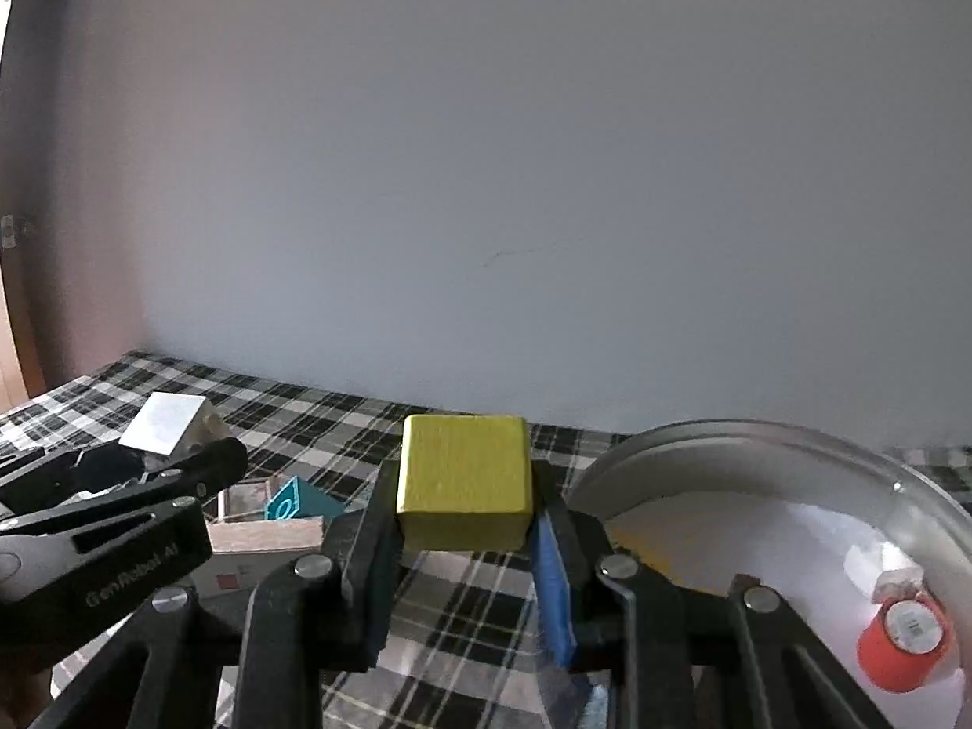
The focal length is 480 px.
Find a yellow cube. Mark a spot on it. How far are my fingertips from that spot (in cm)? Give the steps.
Where the fingertips would meet: pixel (464, 484), depth ≈ 12.9 cm
Yellow cube: pixel (464, 485), depth ≈ 9.7 cm
Forward = object depth − fingertip depth = 9.7 − 12.9 = -3.2 cm
Right of the fingertips ≈ 0.0 cm
Down from the fingertips ≈ -0.9 cm
Straight-line distance = √(forward² + right² + down²) = √((-3.2)² + 0.0² + (-0.9)²) = 3.3 cm
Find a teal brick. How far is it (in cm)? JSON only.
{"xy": [291, 505], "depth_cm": 25.1}
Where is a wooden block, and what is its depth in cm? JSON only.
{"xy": [268, 536], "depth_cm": 21.9}
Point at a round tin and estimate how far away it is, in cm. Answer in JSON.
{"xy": [730, 438], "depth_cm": 27.8}
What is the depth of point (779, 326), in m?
0.328
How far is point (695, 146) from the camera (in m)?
0.309
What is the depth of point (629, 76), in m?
0.307
